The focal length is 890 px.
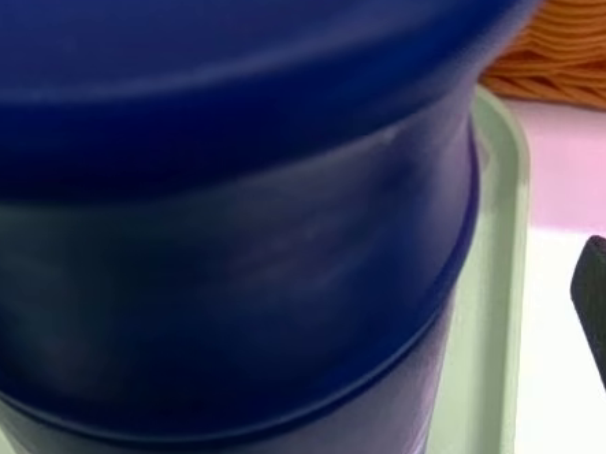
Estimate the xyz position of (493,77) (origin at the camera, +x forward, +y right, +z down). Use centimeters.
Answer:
(27.6, 5.4, -4.3)

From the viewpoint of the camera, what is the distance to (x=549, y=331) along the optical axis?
0.234 meters

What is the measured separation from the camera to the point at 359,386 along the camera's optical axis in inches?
2.51

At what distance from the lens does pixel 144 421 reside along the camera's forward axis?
0.199 feet

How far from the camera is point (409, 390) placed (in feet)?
0.237

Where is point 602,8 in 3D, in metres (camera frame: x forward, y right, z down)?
(0.232, 0.070, -0.051)

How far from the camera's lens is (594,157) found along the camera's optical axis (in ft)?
0.883

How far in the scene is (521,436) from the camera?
21.7 centimetres

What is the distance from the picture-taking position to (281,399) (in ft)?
0.199

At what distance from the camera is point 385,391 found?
0.222 feet

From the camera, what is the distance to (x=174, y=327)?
0.053m

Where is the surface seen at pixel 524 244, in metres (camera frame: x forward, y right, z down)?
(0.245, 0.056, 0.005)
